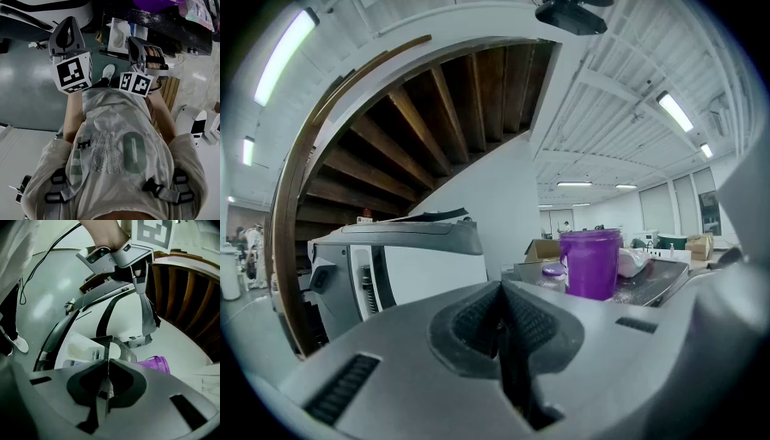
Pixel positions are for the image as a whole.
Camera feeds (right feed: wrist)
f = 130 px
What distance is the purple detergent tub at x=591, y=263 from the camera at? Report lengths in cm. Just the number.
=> 23.9
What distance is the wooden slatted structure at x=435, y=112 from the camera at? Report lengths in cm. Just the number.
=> 75.9
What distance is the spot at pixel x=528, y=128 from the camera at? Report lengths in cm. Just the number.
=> 166.1
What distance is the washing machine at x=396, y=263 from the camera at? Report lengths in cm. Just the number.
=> 25.3
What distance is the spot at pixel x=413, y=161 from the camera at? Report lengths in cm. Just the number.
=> 103.9
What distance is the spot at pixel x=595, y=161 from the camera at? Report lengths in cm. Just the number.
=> 252.8
